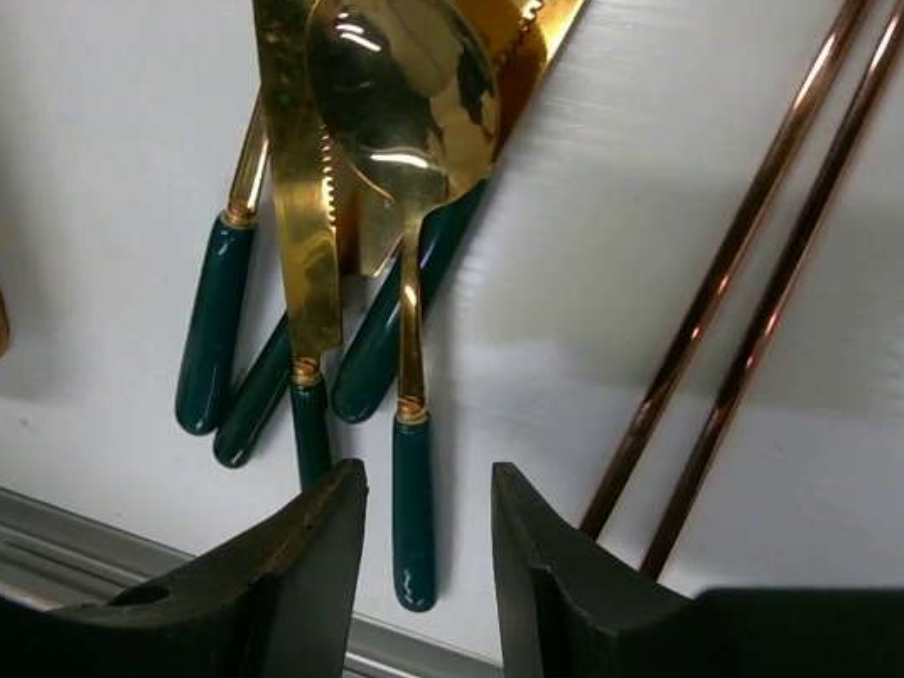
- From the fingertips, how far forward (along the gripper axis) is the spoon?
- 0.032 m
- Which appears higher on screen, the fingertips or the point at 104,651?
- The fingertips
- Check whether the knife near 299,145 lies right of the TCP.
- No
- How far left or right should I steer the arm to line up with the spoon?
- Left by 0.004 m
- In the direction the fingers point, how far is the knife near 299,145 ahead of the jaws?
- 0.054 m
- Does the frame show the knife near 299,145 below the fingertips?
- No
